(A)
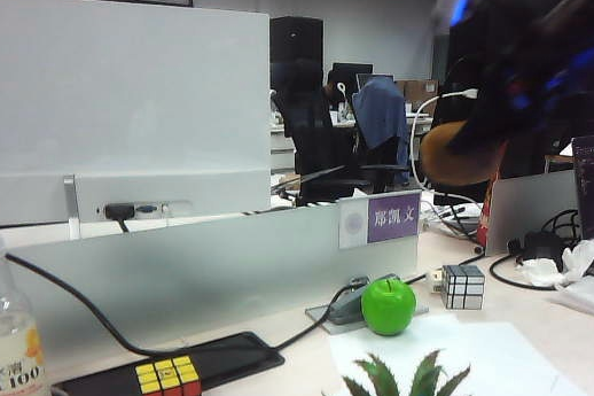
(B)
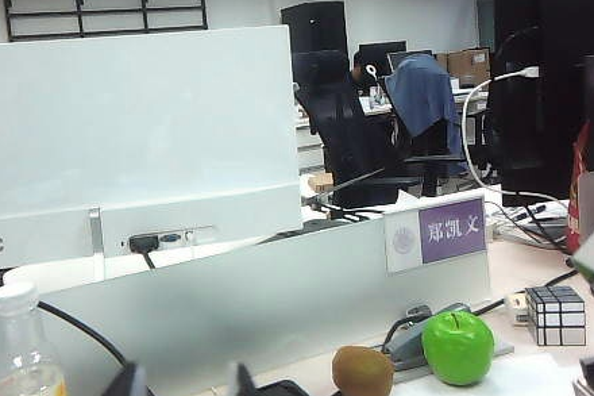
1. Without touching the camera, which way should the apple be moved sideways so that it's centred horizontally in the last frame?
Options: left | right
left
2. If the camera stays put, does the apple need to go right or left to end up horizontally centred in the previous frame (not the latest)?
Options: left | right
left
